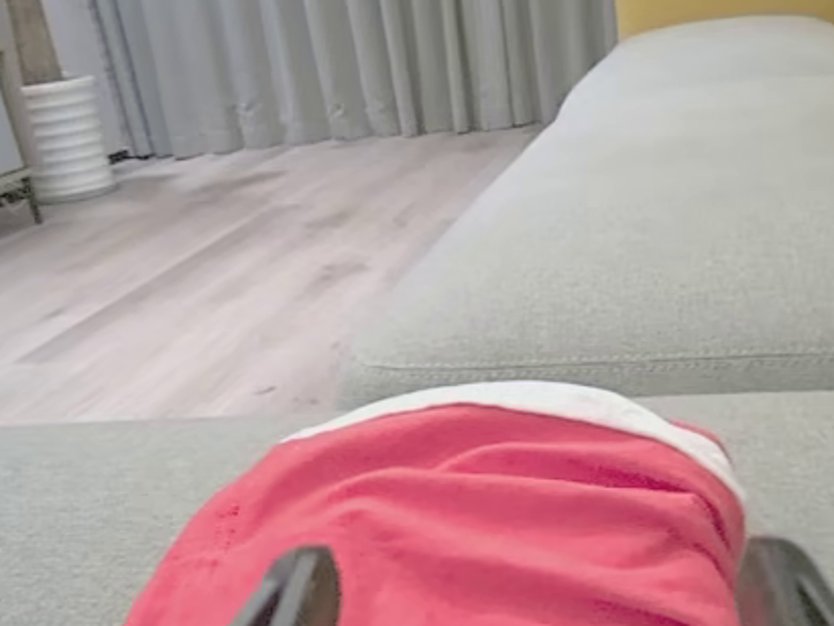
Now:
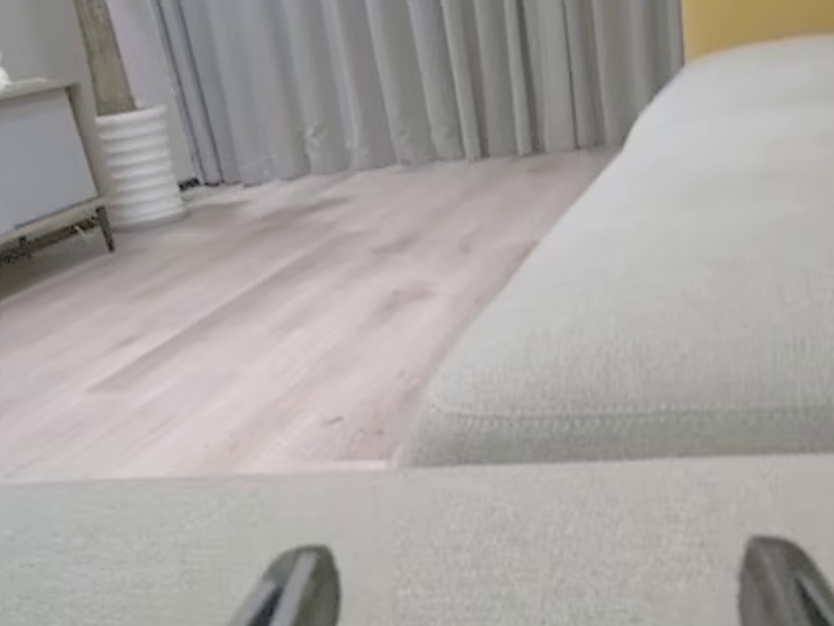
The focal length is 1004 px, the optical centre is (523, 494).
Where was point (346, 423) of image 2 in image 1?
[279, 392]
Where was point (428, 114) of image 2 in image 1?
[363, 90]
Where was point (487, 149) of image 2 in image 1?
[422, 125]
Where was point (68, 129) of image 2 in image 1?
out of view
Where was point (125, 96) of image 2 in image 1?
[51, 65]
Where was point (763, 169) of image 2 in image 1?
[682, 141]
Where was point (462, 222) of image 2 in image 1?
[397, 197]
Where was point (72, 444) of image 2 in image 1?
out of view
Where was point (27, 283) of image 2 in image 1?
out of view
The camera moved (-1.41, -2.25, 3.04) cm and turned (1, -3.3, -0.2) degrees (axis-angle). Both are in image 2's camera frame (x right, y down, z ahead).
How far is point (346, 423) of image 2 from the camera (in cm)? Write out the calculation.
In image 1: (279, 392)
Lens distortion: small
Without the rotation = (279, 392) rotated by (-1, 3.3, 0.2) degrees = (340, 410)
Disparity in y = 410 - 423 = -13 px
Pixels from centre = 410 - 494 = -84 px
Depth = (focal length × move down - pixels from centre × move ahead) / disparity = (1004 × (-2.25) - (-84) × 3.04) / (-13) = (-2259 - (-255.36)) / (-13) = -2003.64 / (-13) = 154.1 cm
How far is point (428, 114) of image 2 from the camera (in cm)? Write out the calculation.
In image 1: (363, 90)
Lens distortion: small
Without the rotation = (363, 90) rotated by (-1, 3.3, 0.2) degrees = (424, 113)
Disparity in x = 424 - 428 = -4 px, too small to triangulate
Estimated depth ≈ 368.4 cm
